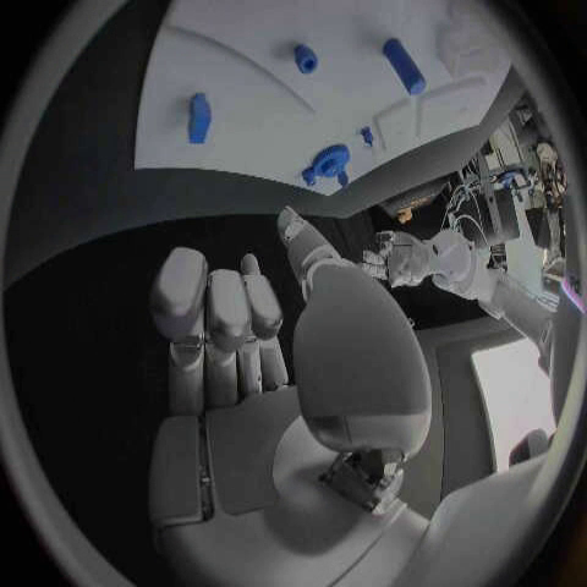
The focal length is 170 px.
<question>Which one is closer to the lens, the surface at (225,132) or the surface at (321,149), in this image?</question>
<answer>surface at (225,132)</answer>
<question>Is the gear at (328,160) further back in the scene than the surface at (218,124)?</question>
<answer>yes</answer>
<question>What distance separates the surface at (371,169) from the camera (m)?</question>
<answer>0.290</answer>
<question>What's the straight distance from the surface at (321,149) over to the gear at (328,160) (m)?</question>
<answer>0.019</answer>
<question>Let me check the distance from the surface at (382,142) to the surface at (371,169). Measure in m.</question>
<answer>0.099</answer>
